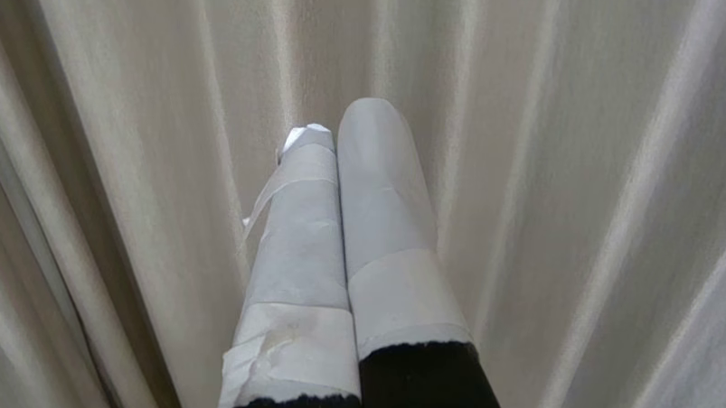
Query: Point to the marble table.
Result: The camera can't see the marble table from here.
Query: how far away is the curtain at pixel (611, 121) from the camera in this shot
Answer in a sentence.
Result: The camera is 559 millimeters from the curtain at pixel (611, 121).
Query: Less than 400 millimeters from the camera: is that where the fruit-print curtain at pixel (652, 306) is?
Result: I can't see the fruit-print curtain here.
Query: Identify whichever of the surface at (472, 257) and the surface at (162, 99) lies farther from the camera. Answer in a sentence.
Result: The surface at (472, 257) sits farther back.
